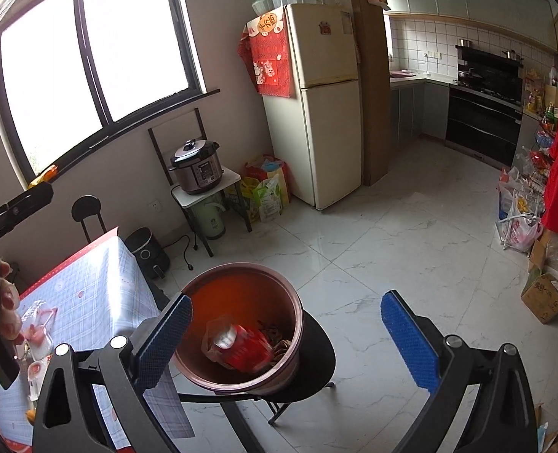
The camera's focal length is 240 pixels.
Operator: Is the point at (186, 168) more than 48 centimetres from where the picture was taken? Yes or no?
Robot: Yes.
Operator: I'm checking: the point at (451, 263) further than 190 centimetres from the camera? Yes or no?
Robot: No.
Operator: Which of the two, the point at (293, 408) or the point at (138, 164), is further from the camera?
Robot: My answer is the point at (138, 164).
